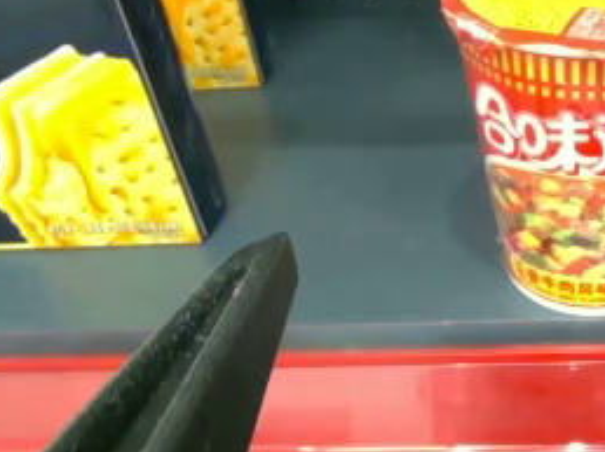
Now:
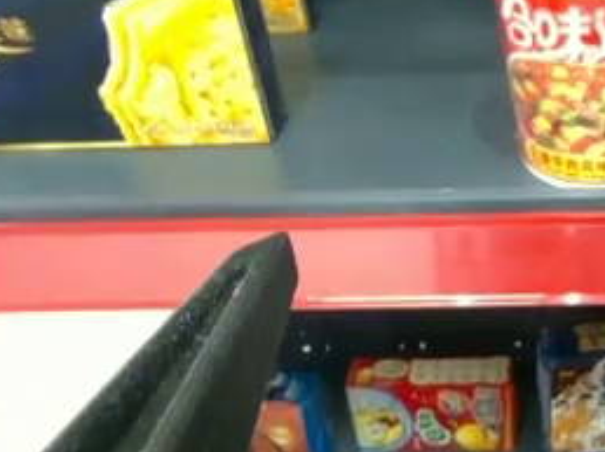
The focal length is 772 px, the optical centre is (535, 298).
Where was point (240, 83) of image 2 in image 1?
[159, 177]
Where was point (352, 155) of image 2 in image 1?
[299, 264]
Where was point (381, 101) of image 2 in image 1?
[339, 184]
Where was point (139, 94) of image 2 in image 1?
[37, 192]
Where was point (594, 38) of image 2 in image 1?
[593, 147]
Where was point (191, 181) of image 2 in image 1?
[99, 301]
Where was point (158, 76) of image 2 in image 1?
[58, 171]
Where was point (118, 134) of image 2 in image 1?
[17, 235]
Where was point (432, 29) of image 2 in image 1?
[406, 82]
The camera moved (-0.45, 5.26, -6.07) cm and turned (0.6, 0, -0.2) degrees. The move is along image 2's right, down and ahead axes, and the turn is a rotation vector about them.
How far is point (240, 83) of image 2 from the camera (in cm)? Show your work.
Match in image 1: (159, 177)
Lens distortion: small
With the camera's turn undone = (159, 177) rotated by (-0.6, 0, 0.2) degrees = (160, 184)
Parallax in y = 184 - 83 = 101 px
Pixels from centre = 184 - 298 = -114 px
Depth = (focal length · move down - pixels from centre · move ahead) / parallax = (772 · 5.26 - (-114) · (-6.07)) / 101 = (4060.72 - 691.98) / 101 = 3368.74 / 101 = 33.4 cm
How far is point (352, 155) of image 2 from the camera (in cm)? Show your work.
Match in image 1: (299, 264)
Lens distortion: small
With the camera's turn undone = (299, 264) rotated by (-0.6, 0, 0.2) degrees = (299, 271)
Parallax in y = 271 - 155 = 116 px
Pixels from centre = 271 - 298 = -27 px
Depth = (focal length · move down - pixels from centre · move ahead) / parallax = (772 · 5.26 - (-27) · (-6.07)) / 116 = (4060.72 - 163.89) / 116 = 3896.83 / 116 = 33.6 cm
